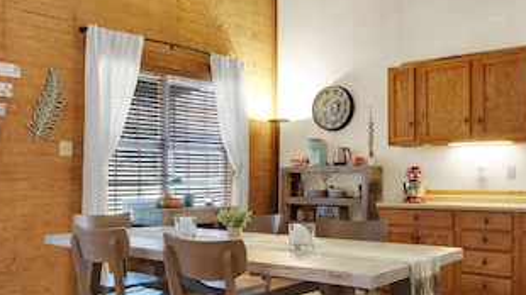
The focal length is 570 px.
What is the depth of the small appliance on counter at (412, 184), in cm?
567.2
